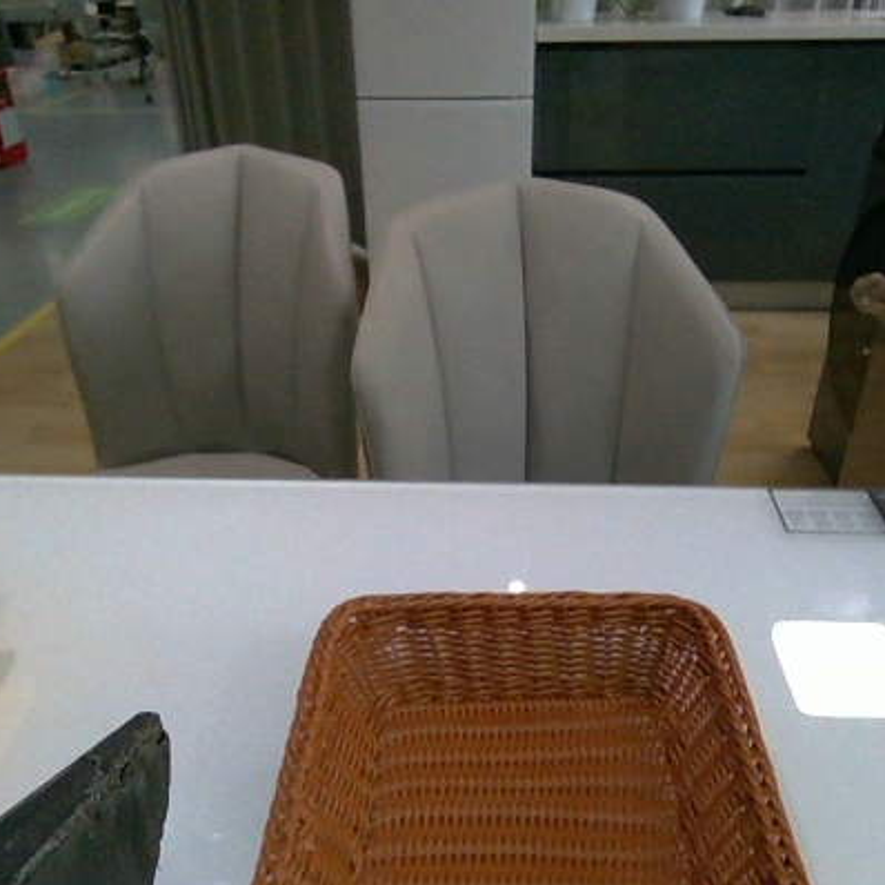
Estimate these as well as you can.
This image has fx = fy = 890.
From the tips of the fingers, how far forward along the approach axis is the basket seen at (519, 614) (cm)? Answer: 37.4 centimeters.
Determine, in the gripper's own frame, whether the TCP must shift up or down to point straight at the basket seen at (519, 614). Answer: Down.
